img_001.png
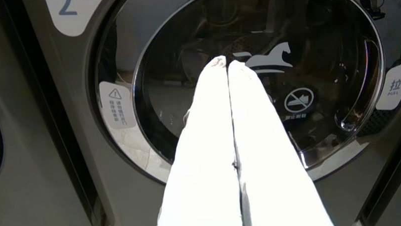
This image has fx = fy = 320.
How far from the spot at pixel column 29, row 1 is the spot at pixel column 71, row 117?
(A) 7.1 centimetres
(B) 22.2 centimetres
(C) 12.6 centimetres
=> B
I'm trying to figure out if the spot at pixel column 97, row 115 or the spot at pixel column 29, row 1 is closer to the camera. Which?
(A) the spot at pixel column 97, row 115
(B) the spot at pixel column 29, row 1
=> B
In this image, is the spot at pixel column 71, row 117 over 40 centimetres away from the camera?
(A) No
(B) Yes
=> B
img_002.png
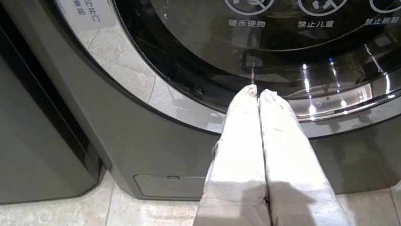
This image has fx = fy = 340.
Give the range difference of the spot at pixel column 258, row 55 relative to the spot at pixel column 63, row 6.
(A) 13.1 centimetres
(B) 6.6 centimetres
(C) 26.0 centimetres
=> B
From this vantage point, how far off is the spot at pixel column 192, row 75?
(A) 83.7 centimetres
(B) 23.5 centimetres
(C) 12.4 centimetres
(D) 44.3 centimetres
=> D
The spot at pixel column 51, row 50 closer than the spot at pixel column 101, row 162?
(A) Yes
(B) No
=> A
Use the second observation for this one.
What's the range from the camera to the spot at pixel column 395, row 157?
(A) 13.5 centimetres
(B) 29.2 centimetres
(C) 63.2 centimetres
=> C
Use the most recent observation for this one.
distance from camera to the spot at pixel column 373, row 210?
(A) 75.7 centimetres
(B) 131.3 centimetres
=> A
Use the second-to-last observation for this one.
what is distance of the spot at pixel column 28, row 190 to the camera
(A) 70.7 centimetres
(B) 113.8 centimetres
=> A
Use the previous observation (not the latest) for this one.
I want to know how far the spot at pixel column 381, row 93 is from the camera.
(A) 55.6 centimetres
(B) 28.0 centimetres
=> A
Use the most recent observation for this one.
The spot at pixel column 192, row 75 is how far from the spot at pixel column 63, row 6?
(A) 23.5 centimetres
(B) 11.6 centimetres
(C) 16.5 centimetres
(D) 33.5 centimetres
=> C
